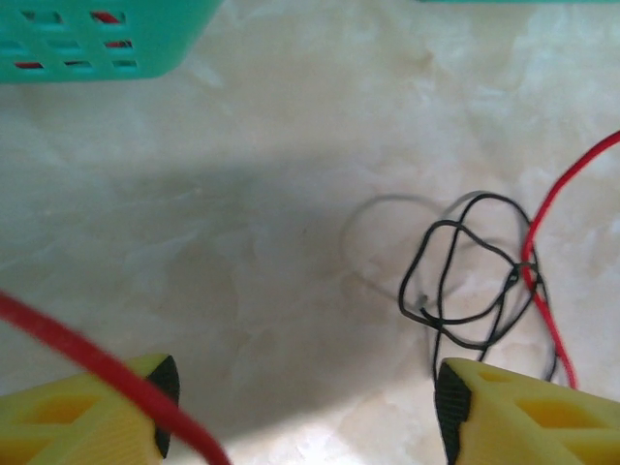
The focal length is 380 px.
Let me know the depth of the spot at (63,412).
73 millimeters
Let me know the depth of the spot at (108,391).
71 millimeters
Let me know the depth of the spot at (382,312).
130 millimeters
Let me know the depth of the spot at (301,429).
117 millimeters
